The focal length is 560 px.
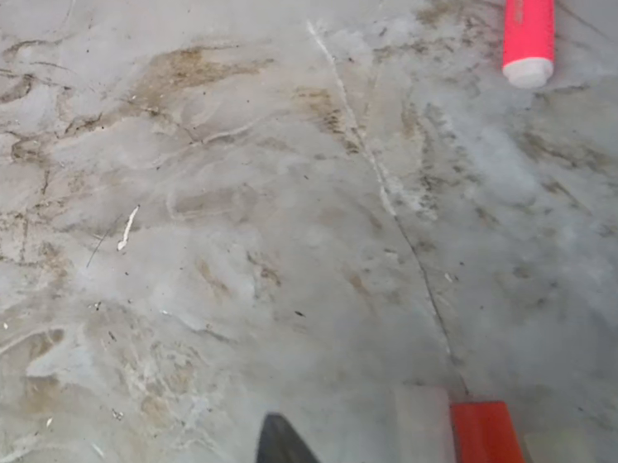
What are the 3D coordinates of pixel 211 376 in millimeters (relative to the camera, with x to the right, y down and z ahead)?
(-37, 50, 218)

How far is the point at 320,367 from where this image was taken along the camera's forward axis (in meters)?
0.221

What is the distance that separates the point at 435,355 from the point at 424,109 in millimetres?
87

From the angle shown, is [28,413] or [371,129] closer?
[28,413]

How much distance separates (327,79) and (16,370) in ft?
0.565

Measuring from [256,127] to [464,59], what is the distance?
8.5 cm

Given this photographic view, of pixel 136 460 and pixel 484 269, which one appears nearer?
pixel 136 460

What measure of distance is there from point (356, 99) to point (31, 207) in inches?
5.78

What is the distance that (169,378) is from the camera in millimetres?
217

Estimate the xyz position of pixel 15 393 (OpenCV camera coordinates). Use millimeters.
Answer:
(-115, 63, 212)

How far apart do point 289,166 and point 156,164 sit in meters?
0.056

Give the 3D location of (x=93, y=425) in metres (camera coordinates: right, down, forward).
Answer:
(-0.081, 0.070, 0.211)

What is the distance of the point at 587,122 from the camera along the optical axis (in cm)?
24.7

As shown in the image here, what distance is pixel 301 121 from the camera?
0.797 ft

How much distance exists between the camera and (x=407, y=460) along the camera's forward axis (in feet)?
0.697

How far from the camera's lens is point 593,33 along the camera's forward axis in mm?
256

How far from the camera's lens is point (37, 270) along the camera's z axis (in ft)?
0.731

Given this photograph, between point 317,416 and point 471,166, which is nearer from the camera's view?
point 317,416

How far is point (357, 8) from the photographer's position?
0.842ft

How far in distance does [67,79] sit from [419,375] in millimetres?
183

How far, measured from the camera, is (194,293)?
22.5 centimetres
